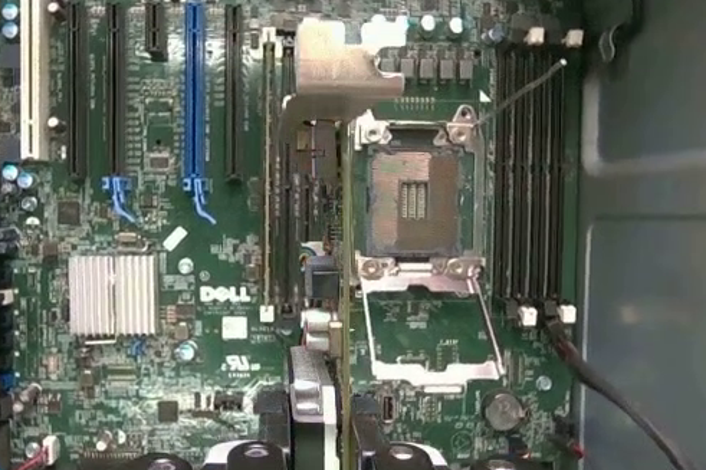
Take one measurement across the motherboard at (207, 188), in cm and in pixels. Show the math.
Real size ≈ 30.4 cm
Edges: (0, 192), (575, 183)
Apparent size = sqrt((575 - 0)^2 + (192 - 183)^2) = 575 px
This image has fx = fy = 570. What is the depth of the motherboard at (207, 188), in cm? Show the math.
Distance from the camera = focal length * real size / apparent size = 570 * 30.4 / 575 = 30.1 cm
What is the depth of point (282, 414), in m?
0.136
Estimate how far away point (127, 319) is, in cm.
29.4
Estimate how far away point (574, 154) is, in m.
0.306
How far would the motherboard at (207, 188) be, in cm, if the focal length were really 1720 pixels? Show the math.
Distance from the camera = focal length * real size / apparent size = 1720 * 30.4 / 575 = 90.9 cm
